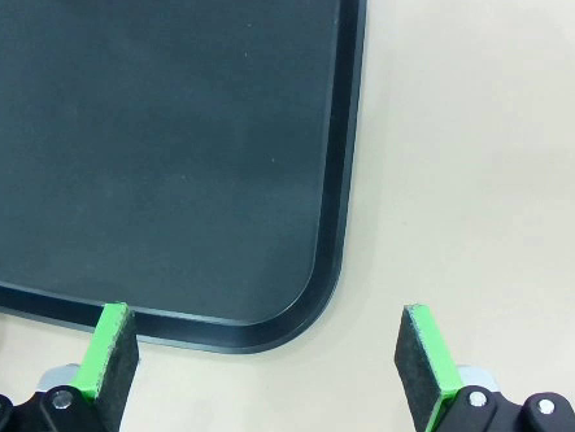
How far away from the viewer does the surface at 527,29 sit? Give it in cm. About 27.2 centimetres.
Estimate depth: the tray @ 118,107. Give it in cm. About 27.0 centimetres.
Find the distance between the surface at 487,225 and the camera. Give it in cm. About 28.2 centimetres.
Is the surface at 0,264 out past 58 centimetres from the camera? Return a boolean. False
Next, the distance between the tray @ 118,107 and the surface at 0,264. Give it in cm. About 13.6 centimetres.
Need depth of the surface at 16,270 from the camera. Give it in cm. About 27.8 centimetres.
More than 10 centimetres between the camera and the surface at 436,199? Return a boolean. True
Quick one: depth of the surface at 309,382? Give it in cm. About 28.9 centimetres.
